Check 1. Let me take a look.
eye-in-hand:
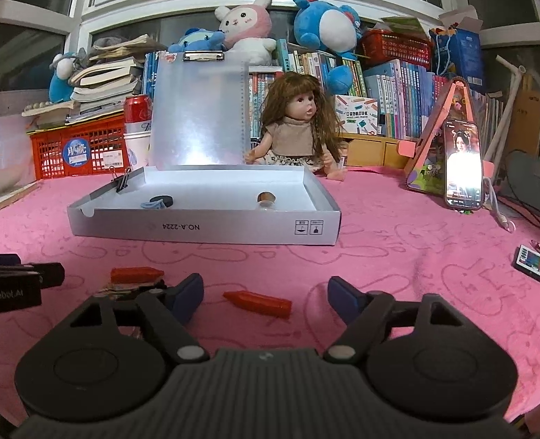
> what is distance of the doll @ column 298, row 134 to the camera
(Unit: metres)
About 0.524 m.
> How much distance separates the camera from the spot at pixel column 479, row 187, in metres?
About 0.350 m.
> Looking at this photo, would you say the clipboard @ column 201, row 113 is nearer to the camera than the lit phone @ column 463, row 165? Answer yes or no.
No.
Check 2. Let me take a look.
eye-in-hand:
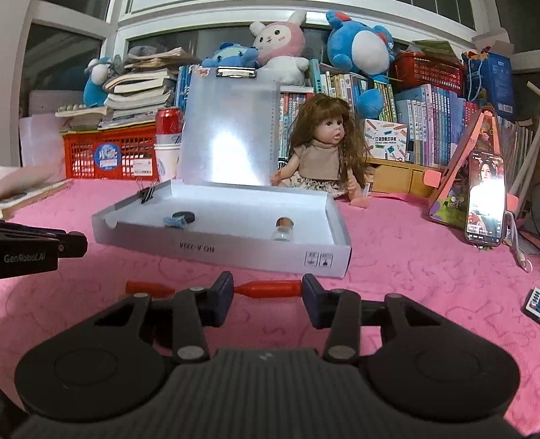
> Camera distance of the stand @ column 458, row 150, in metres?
About 0.417 m.
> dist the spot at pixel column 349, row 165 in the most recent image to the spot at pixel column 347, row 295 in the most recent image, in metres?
About 0.479 m.
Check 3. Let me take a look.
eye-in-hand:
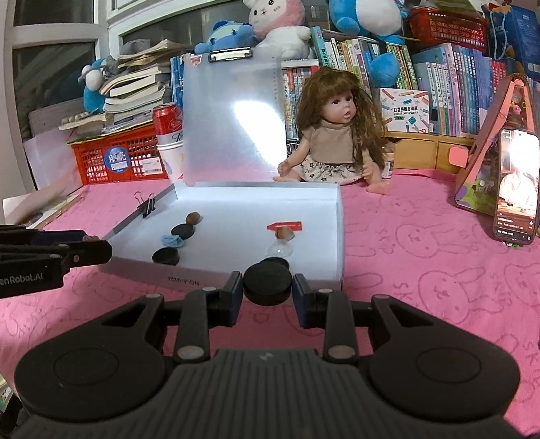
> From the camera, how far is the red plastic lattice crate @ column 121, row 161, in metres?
About 0.630 m.
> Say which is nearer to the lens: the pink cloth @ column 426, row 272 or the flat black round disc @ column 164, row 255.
The pink cloth.
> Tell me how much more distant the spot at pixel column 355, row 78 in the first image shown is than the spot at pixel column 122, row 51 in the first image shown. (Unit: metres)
About 0.153 m.
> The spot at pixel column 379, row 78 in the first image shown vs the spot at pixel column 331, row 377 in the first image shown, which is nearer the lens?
The spot at pixel column 331, row 377 in the first image shown.
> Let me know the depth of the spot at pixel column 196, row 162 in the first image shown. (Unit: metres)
About 0.532 m.
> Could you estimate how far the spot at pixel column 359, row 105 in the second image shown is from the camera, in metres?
About 0.579 m.
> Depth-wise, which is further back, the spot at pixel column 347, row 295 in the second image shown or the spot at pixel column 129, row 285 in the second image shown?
The spot at pixel column 129, row 285 in the second image shown.
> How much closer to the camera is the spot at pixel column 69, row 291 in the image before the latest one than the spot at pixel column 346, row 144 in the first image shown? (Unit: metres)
0.381 m.
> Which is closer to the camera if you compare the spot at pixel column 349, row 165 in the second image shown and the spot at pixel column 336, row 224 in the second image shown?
The spot at pixel column 336, row 224 in the second image shown.
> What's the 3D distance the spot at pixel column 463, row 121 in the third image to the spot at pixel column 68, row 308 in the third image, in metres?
About 0.833 m.
